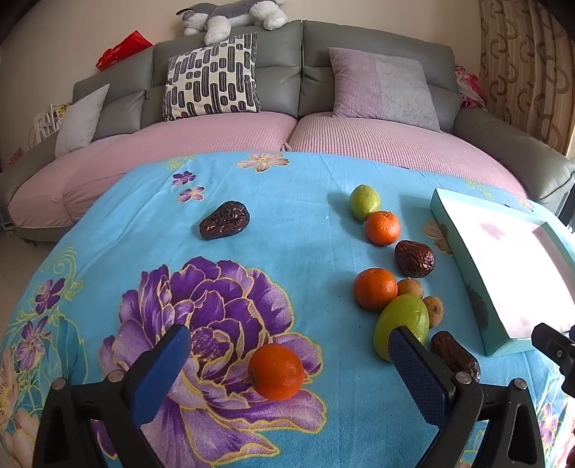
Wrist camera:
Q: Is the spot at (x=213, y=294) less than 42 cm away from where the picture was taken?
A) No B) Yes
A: B
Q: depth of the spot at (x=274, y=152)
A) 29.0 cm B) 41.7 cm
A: B
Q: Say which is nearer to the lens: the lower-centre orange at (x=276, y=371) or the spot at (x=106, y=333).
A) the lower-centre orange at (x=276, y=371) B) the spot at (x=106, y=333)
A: A
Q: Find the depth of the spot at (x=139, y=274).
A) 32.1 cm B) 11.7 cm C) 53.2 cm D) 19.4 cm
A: D
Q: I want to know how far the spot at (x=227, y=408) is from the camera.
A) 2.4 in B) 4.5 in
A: B
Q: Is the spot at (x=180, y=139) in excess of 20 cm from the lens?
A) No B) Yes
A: B
